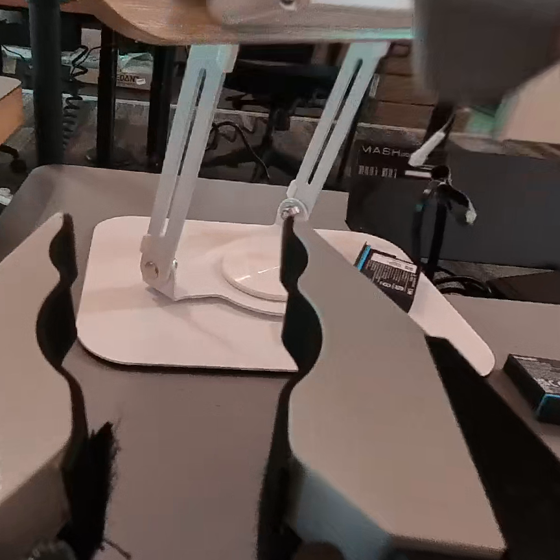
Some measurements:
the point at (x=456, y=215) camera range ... 0.398 metres
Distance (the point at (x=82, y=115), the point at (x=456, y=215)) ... 3.065 metres
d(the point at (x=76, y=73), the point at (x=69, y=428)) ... 3.204 metres
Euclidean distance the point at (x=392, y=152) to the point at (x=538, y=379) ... 0.233 metres
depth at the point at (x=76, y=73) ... 2.806 metres
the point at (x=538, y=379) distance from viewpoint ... 0.286 metres
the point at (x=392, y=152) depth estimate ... 0.458 metres
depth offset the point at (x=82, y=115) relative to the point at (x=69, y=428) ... 2.917 metres
